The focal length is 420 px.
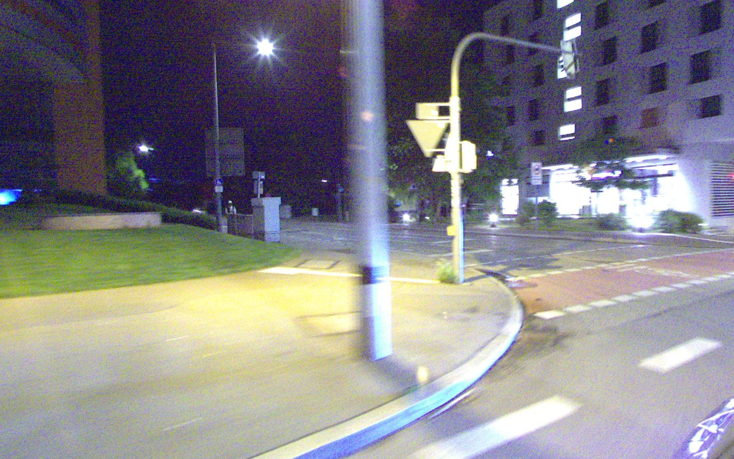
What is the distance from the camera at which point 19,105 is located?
41.1 metres

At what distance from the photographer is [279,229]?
1841cm

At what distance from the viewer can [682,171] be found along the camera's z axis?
27.2 m

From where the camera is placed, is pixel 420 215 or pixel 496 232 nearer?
pixel 496 232

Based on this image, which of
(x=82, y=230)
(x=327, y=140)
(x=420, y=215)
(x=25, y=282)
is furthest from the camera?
(x=327, y=140)

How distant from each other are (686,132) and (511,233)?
15.2 m

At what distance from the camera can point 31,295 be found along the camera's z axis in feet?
21.4

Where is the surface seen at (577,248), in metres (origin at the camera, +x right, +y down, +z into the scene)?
(7.67, 0.65, 15.16)

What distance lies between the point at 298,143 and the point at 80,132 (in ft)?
78.2

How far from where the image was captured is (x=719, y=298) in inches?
282

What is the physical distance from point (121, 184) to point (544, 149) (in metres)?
42.3

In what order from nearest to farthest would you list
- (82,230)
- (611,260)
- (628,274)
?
(628,274), (82,230), (611,260)

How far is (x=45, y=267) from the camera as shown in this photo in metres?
7.81

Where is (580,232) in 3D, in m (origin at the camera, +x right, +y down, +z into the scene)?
(10.40, 0.15, 20.28)

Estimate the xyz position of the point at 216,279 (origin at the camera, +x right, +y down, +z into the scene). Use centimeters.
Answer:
(-287, 91, 807)

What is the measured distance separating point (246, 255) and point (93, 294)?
4.33m

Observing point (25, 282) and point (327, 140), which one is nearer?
point (25, 282)

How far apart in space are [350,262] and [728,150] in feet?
97.1

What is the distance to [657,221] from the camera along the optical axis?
822 inches

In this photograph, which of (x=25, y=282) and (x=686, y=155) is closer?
(x=25, y=282)

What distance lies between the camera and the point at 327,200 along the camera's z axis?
6568 centimetres

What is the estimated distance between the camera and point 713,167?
26176 mm

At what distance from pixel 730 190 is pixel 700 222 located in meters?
7.89
